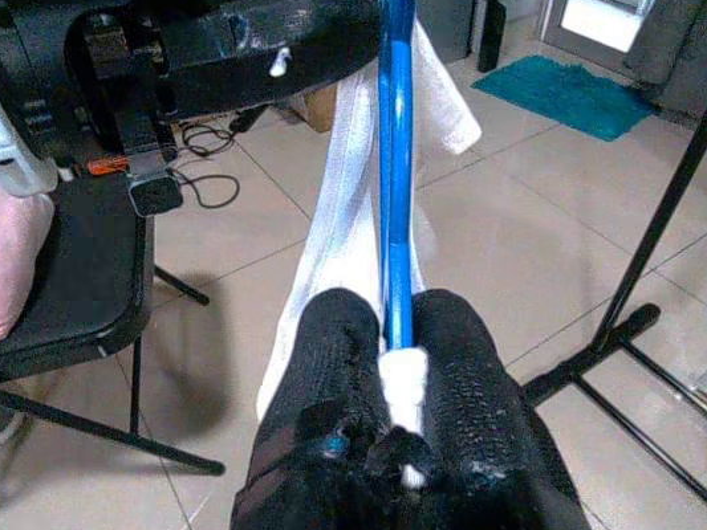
Input: Determine whether the surface at (x=3, y=179) or the surface at (x=633, y=312) is closer to the camera.
Output: surface at (x=3, y=179)
Input: Estimate the distance from the camera to the surface at (x=548, y=329). (Unit: centimeters) Leave out the unit.
Output: 106.6
Input: Tell me how far into the scene the surface at (x=25, y=90) sits, measured from the camera. (Unit: centimeters) Leave out the unit.
Output: 12.8
Input: Looking at this photo, what's the depth of the surface at (x=391, y=235)? (Unit: centimeters) Leave out the unit.
Output: 10.1
Input: I'd like the distance from the camera to the surface at (x=626, y=47). (Unit: centimeters) Leave out the unit.
Output: 167.3
Input: Depth reading at the surface at (x=486, y=384)? (Unit: centimeters) Leave out the unit.
Output: 6.9
Input: Could you tell me how far apart the surface at (x=633, y=312) and the surface at (x=391, y=235) really are? (Unit: centimeters) Leave out the unit.
Output: 114.4
Input: how far is it the surface at (x=548, y=329) to the surface at (x=626, y=47)
(Unit: centimeters) Leave out the unit.
Output: 111.3
